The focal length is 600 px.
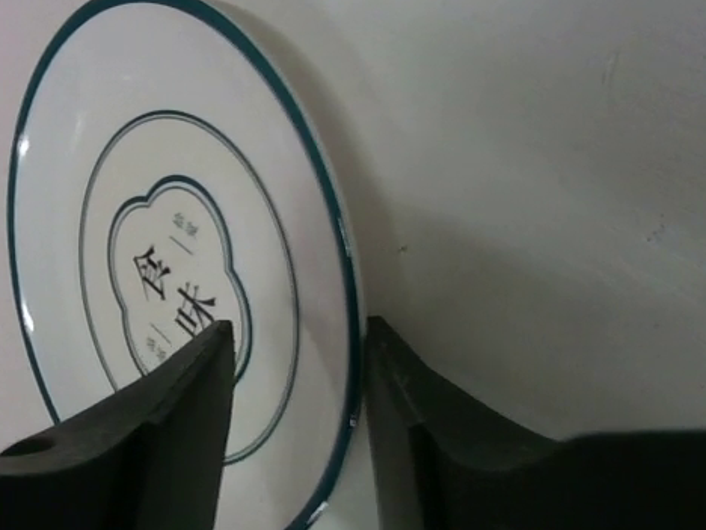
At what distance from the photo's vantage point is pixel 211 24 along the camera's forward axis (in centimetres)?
15.8

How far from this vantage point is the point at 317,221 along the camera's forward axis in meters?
0.149

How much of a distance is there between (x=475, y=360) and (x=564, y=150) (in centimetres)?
4.9

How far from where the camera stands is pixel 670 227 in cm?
10.8

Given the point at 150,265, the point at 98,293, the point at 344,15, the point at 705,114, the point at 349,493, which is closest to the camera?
the point at 705,114

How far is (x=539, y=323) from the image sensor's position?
0.410ft

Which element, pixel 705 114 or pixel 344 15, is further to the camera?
pixel 344 15

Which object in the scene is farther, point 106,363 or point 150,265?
point 106,363

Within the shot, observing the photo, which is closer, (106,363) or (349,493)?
(349,493)

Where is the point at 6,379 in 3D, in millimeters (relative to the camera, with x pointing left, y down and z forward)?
(177, 59, 294)

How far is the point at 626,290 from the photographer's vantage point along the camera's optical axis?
11.4cm

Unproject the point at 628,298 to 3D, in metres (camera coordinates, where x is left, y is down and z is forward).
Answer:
(-0.051, 0.006, 0.114)

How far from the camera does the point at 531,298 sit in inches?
4.92

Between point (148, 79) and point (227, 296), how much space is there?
2.81 inches

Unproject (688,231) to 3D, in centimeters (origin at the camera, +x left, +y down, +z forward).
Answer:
(-5.8, -0.6, 10.7)

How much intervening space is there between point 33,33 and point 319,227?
165 mm

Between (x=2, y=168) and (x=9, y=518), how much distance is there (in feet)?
0.858

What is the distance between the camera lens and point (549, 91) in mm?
117

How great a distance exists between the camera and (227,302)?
176mm

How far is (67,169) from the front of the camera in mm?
217

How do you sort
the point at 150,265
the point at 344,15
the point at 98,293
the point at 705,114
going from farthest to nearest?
the point at 98,293 → the point at 150,265 → the point at 344,15 → the point at 705,114

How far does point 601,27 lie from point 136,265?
0.159 metres

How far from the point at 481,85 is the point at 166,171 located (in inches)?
4.13
